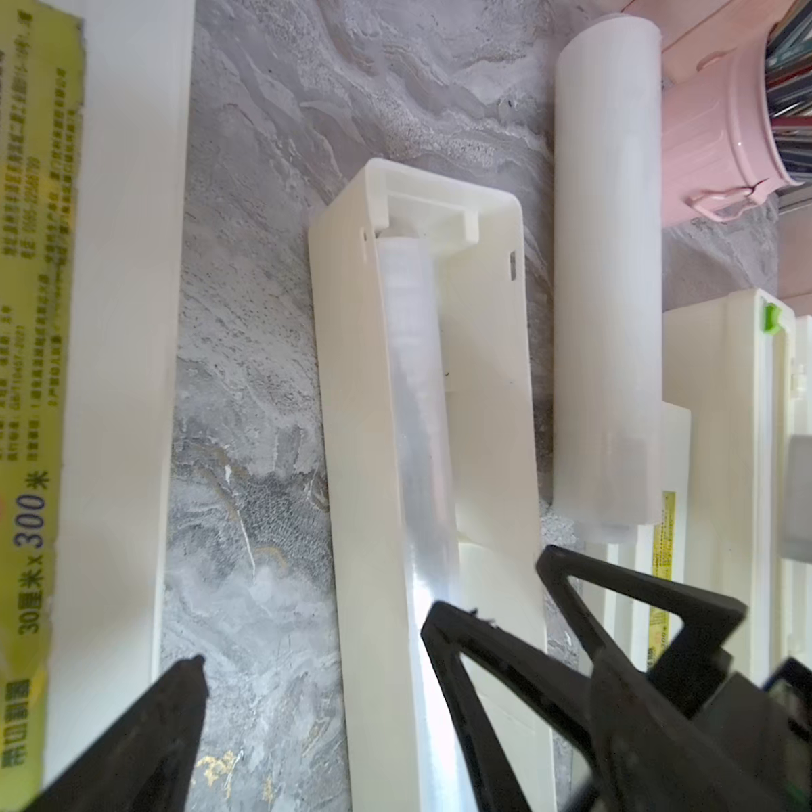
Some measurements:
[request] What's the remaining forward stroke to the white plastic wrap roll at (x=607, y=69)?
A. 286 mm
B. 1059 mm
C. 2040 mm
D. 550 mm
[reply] A. 286 mm
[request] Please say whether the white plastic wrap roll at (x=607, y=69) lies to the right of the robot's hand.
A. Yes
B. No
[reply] A. Yes
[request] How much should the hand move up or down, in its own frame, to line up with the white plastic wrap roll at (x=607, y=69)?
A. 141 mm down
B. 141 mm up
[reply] B. 141 mm up
